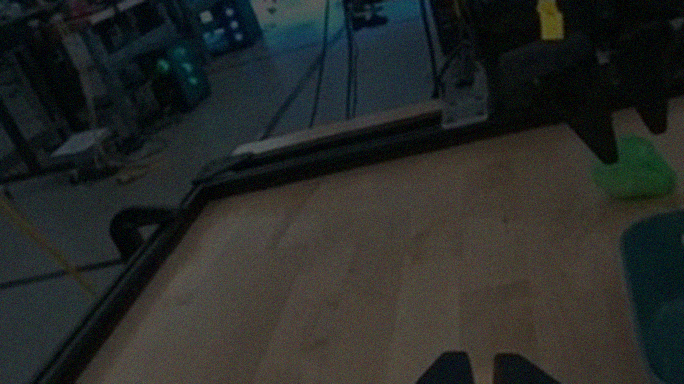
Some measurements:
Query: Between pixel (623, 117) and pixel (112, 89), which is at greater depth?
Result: pixel (112, 89)
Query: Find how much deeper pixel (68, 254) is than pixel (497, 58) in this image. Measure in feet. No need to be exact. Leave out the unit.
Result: 8
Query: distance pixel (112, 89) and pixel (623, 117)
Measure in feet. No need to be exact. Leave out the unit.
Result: 13
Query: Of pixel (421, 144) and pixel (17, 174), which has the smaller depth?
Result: pixel (421, 144)
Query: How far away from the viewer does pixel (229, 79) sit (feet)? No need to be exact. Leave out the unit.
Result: 17
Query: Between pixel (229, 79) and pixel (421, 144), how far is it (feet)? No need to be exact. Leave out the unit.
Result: 16
